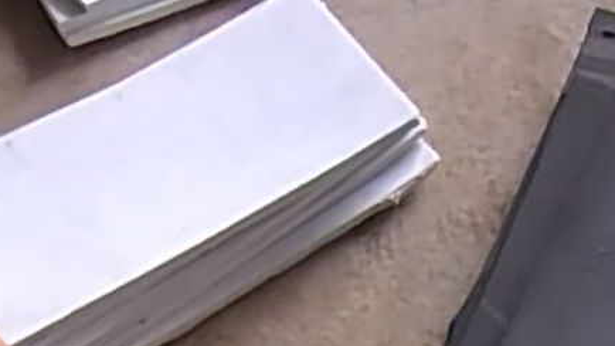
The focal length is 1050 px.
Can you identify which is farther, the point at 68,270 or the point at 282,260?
the point at 282,260

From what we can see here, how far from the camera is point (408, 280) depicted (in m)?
0.636

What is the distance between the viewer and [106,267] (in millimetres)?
561

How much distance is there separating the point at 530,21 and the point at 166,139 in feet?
0.969

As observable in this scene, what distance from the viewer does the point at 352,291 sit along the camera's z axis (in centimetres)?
62.9

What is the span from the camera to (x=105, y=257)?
0.563 metres

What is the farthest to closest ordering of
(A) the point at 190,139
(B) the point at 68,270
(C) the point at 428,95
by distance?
(C) the point at 428,95
(A) the point at 190,139
(B) the point at 68,270

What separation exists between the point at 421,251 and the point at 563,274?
10.6 cm

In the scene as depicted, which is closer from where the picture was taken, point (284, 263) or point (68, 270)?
point (68, 270)

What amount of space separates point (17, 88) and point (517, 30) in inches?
13.92

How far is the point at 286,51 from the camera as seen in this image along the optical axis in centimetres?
63.9

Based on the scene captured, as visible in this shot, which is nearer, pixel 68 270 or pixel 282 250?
pixel 68 270

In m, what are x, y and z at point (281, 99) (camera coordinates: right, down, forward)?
(-0.016, -0.044, 0.624)

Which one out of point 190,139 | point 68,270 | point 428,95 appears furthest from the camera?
point 428,95

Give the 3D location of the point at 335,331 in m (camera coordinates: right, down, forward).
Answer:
(0.016, 0.092, 0.615)

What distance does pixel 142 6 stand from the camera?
724 mm

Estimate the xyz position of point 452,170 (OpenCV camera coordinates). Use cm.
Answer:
(9.3, -0.2, 67.9)

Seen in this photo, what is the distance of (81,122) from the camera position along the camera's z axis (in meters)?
0.619

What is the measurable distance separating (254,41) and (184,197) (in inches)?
4.62

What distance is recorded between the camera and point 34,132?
613 mm

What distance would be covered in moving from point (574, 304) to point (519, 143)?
0.575 ft

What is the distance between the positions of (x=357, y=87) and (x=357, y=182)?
0.189 feet

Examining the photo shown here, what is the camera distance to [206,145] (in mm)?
611
